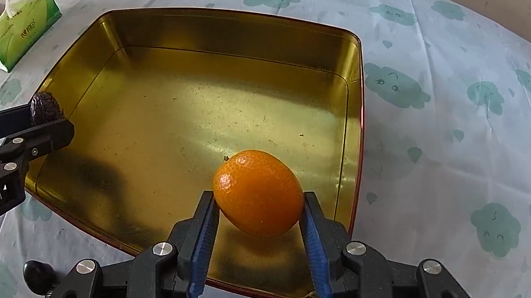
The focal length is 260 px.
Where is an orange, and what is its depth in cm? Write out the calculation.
Position in the image: (258, 191)
Edges: (226, 161), (291, 226)
Size in the image = √((291 − 226)² + (226 − 161)²) = 92 px
Physical size ≈ 3.8 cm
Distance = focal length × physical size ÷ size in the image = 260 × 3.8 ÷ 92 = 10.7 cm
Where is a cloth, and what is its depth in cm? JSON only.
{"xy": [481, 174], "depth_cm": 15.8}
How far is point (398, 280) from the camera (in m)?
0.06
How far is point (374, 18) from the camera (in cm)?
26.8
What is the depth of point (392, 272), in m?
0.07
